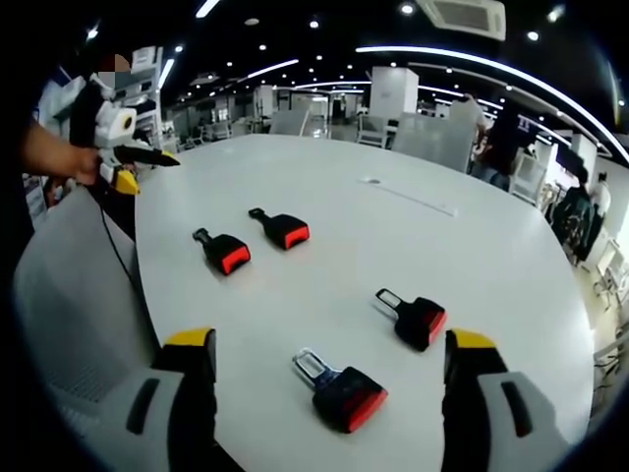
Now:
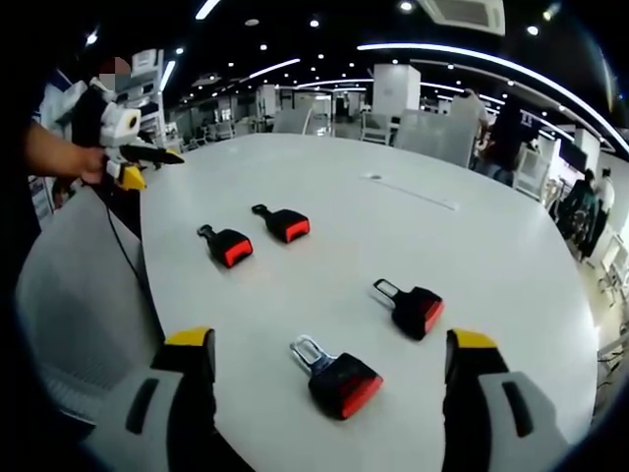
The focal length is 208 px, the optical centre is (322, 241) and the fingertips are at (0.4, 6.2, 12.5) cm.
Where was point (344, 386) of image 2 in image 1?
[350, 401]
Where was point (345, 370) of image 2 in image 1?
[350, 384]
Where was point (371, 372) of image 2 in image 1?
[377, 386]
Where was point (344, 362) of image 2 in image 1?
[349, 376]
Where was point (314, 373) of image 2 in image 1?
[319, 387]
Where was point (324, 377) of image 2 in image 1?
[329, 391]
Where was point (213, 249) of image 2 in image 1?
[209, 254]
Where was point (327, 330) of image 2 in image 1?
[330, 341]
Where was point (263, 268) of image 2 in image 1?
[261, 276]
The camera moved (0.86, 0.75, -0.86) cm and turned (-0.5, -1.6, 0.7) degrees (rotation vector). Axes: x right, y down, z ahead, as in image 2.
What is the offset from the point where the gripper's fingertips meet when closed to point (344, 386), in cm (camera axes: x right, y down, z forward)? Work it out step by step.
In image 1: (350, 401)
Lens distortion: too large to triangulate
Depth by eye ≈ 13.0 cm
Right of the camera ≈ 1.7 cm
Down from the camera ≈ 11.2 cm
Offset = (right, down, depth) − fingertips = (1.7, 11.2, 13.0) − (0.4, 6.2, 12.5) = (1.3, 5.0, 0.5) cm
Between the fingers? no
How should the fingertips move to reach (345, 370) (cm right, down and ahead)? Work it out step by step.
In image 1: (350, 384)
Lens distortion: too large to triangulate
Depth by eye ≈ 14.3 cm
Right of the camera ≈ 1.9 cm
Down from the camera ≈ 10.4 cm
Offset = (right, down, depth) − fingertips = (1.9, 10.4, 14.3) − (0.4, 6.2, 12.5) = (1.5, 4.2, 1.8) cm
Between the fingers? no
